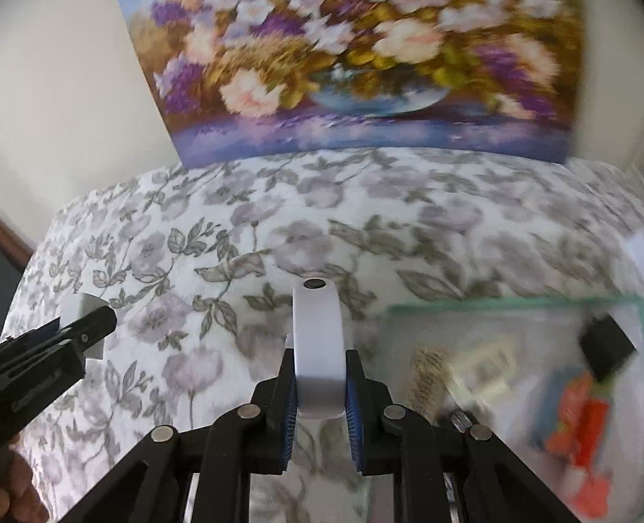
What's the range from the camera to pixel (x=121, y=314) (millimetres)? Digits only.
277
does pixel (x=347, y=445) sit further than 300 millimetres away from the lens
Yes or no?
No
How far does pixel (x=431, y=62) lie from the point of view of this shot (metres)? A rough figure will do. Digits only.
0.25
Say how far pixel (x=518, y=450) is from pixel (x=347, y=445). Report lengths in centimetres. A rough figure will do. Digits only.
14
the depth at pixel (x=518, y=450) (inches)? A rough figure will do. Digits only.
5
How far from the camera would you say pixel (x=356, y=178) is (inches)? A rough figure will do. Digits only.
13
